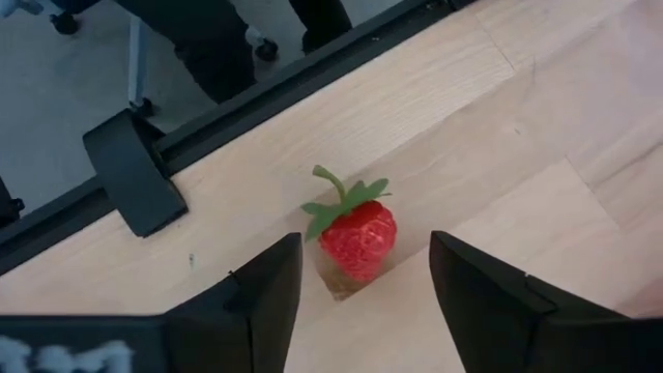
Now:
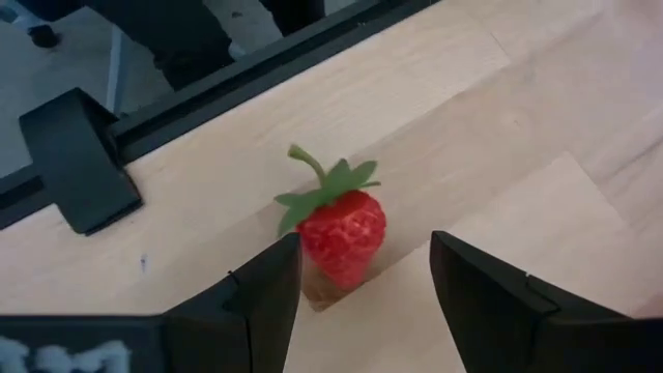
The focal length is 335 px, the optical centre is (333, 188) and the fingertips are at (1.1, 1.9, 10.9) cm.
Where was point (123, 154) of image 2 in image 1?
[169, 167]
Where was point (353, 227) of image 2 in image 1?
[368, 235]
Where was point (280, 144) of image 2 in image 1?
[304, 155]
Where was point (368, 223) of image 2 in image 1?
[381, 231]
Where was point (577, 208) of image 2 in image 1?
[571, 210]
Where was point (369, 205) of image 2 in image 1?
[382, 215]
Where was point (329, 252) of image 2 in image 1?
[348, 255]
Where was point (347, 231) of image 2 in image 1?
[363, 238]
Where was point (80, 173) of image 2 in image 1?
[136, 185]
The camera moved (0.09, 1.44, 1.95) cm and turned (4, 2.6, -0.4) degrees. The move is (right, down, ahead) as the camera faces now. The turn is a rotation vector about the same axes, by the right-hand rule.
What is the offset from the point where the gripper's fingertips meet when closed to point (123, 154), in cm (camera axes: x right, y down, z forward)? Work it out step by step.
Match in image 1: (169, 167)
Lens distortion: small
Corrected for the turn = (169, 167) rotated by (-4, -2.6, 0.4) degrees = (150, 189)
Disparity in y = 189 − 154 = 35 px
Pixels from centre = 189 − 188 = 1 px
Depth = (focal length × move down − pixels from centre × move ahead) / disparity = (335 × 1.44 − 1 × 1.95) / 35 = (482.4 − 1.95) / 35 = 480.45 / 35 = 13.7 cm
Right of the camera = (x − centre x) × depth / focal length = (123 − 333) × 13.7 / 335 = -8.6 cm
Down from the camera = (y − centre y) × depth / focal length = (154 − 188) × 13.7 / 335 = -1.4 cm
Offset = (right, down, depth) − fingertips = (-8.6, -1.4, 13.7) − (1.1, 1.9, 10.9) = (-9.7, -3.3, 2.8) cm
Between the fingers? no
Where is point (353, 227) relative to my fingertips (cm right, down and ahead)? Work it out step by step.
Match in image 1: (368, 235)
Lens distortion: small
Corrected for the turn = (368, 235) rotated by (-4, -2.6, 0.4) degrees = (353, 259)
Disparity in y = 259 − 227 = 32 px
Pixels from centre = 259 − 188 = 71 px
Depth = (focal length × move down − pixels from centre × move ahead) / disparity = (335 × 1.44 − 71 × 1.95) / 32 = (482.4 − 138.45) / 32 = 343.95 / 32 = 10.7 cm
Right of the camera = (x − centre x) × depth / focal length = (353 − 333) × 10.7 / 335 = 0.6 cm
Down from the camera = (y − centre y) × depth / focal length = (227 − 188) × 10.7 / 335 = 1.2 cm
Offset = (right, down, depth) − fingertips = (0.6, 1.2, 10.7) − (1.1, 1.9, 10.9) = (-0.5, -0.7, -0.2) cm
Between the fingers? yes
